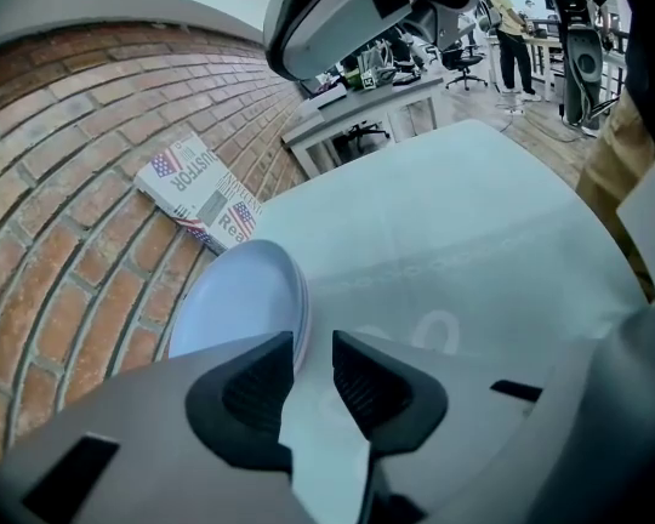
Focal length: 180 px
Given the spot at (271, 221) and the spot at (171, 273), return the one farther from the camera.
My answer is the spot at (271, 221).
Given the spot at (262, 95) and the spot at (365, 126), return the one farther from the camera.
My answer is the spot at (365, 126).
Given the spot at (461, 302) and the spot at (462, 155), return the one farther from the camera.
My answer is the spot at (462, 155).
